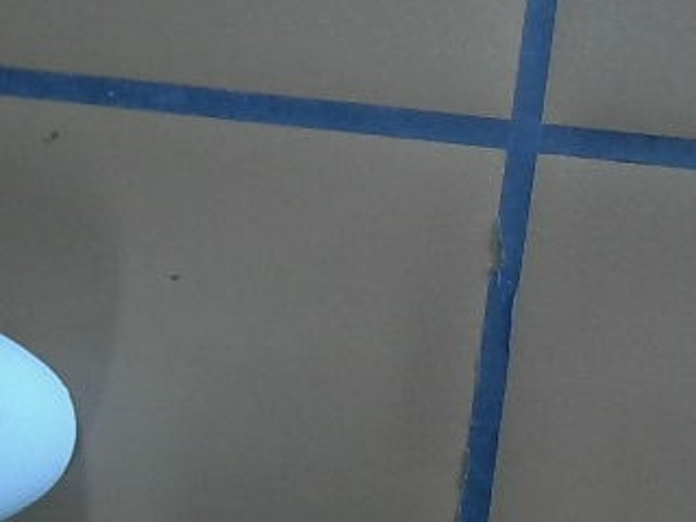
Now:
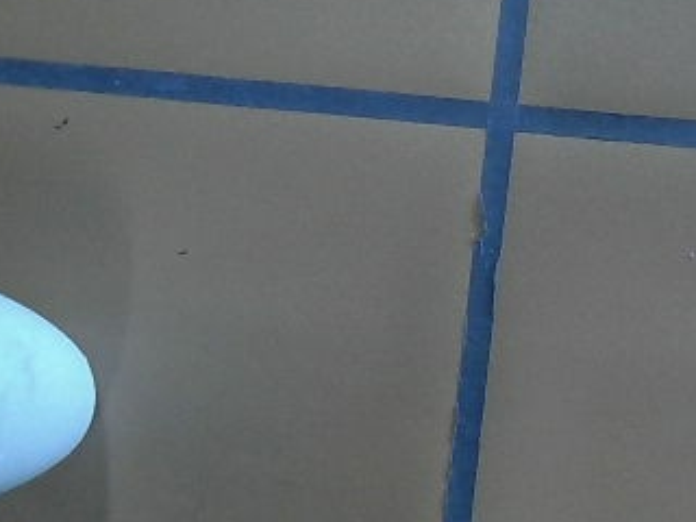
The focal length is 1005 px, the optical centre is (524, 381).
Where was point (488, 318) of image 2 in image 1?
[504, 355]
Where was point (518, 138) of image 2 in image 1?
[541, 159]
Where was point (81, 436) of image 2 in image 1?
[57, 476]
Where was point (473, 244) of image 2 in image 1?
[489, 274]
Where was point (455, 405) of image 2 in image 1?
[466, 450]
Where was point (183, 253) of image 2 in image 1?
[175, 278]
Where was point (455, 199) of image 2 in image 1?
[471, 224]
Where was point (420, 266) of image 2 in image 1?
[431, 297]
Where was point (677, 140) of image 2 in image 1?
out of view
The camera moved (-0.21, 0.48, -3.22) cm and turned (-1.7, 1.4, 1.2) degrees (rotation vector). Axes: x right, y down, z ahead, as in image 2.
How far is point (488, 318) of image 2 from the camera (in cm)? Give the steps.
Match in image 1: (504, 355)
Lens distortion: small
With the camera's turn undone = (504, 355) rotated by (1.7, -1.4, -1.2) degrees = (479, 326)
Shift in x = 479 − 488 = -9 px, too small to triangulate
Depth ≈ 36.0 cm
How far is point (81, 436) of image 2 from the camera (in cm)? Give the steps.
Match in image 1: (57, 476)
Lens distortion: small
With the camera's turn undone = (57, 476) rotated by (1.7, -1.4, -1.2) degrees = (30, 457)
Shift in x = 30 − 81 = -51 px
Pixels from centre = 30 − 524 = -494 px
Depth = (focal length × move right − pixels from centre × move ahead) ÷ shift = (1005 × (-0.21) − (-494) × (-3.22)) ÷ (-51) = (-211.05 − 1590.68) ÷ (-51) = -1801.73 ÷ (-51) = 35.3 cm
